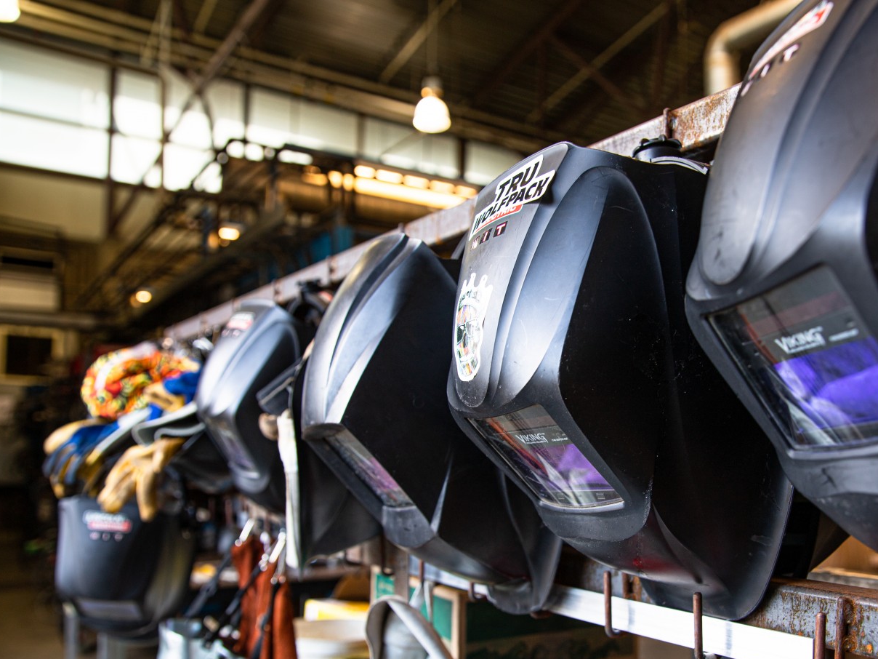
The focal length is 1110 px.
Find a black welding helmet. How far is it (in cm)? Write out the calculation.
Location: (613, 376)
Edge pixels: (525, 162), (719, 616)
Apparent size = √((719 - 525)² + (616 - 162)²) = 494 px
Real size ≈ 27.1 cm
Depth = focal length · real size / apparent size = 1110 · 27.1 / 494 = 60.9 cm
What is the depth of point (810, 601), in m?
0.617
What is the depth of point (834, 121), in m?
0.466
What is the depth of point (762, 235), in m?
0.478
